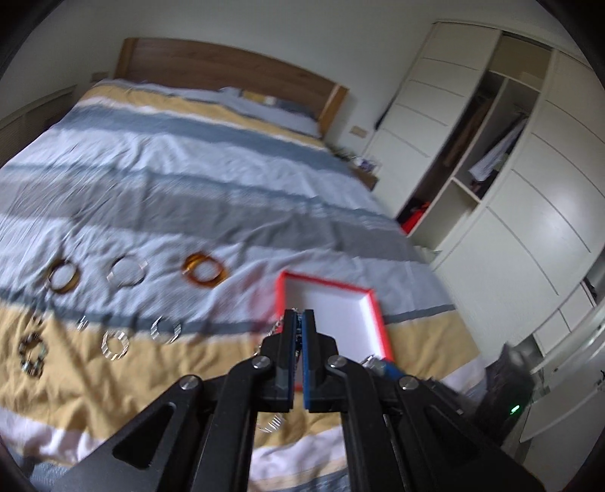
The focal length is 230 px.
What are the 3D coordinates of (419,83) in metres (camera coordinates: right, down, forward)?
(1.044, -1.492, 1.412)

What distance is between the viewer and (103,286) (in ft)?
0.88

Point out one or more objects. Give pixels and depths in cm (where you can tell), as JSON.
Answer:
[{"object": "red box", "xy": [373, 314], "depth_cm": 45.1}, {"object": "thin silver bangle", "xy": [128, 270]}, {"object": "brown bangle", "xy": [64, 278]}, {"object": "amber bangle", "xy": [204, 268]}, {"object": "wooden headboard", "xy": [226, 76], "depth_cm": 124.8}, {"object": "beaded bracelet", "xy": [33, 354]}]

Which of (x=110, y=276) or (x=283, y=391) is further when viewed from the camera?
(x=110, y=276)

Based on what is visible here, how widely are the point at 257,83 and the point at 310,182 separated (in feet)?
3.85

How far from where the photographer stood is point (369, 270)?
23.08 inches

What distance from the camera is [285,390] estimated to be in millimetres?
69

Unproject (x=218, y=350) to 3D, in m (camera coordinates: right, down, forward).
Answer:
(-0.116, 0.136, 0.299)

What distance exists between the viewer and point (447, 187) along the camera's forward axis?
1358 millimetres

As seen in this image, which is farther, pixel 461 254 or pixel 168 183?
pixel 461 254

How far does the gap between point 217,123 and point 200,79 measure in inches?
26.45

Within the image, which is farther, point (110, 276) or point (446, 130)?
point (446, 130)

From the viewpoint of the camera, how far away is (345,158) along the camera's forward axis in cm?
191.1

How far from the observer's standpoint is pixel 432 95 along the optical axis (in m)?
1.31

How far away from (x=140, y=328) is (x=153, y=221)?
0.777 feet

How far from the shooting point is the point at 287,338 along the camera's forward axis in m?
0.10

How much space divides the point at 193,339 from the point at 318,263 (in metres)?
0.32

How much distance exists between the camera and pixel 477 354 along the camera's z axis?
509mm
